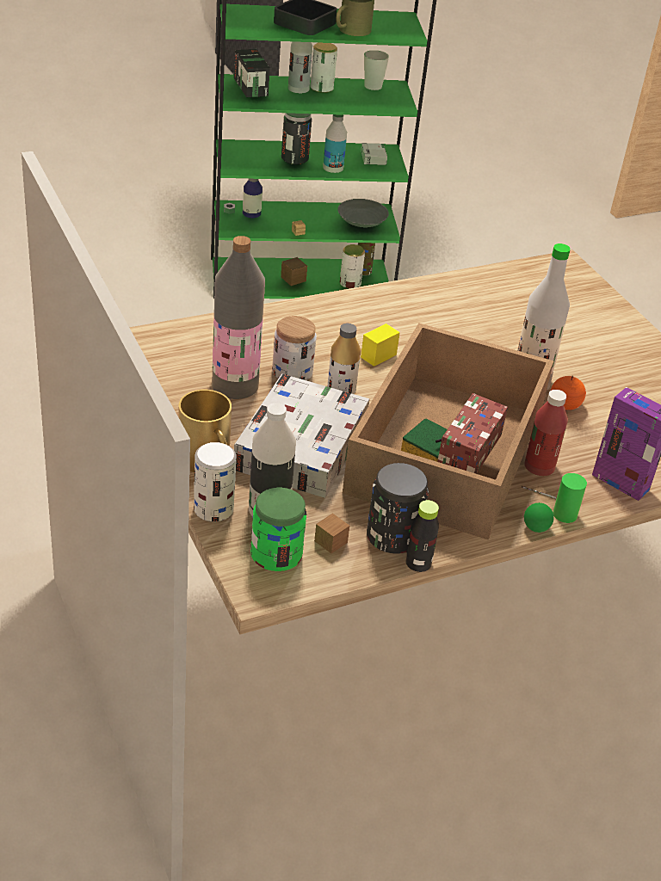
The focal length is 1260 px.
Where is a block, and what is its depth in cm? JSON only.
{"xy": [379, 344], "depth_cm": 241.7}
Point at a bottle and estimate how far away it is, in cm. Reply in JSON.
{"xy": [547, 311], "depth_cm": 230.1}
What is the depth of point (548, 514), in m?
2.091
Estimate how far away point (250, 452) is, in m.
2.136
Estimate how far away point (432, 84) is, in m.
5.061
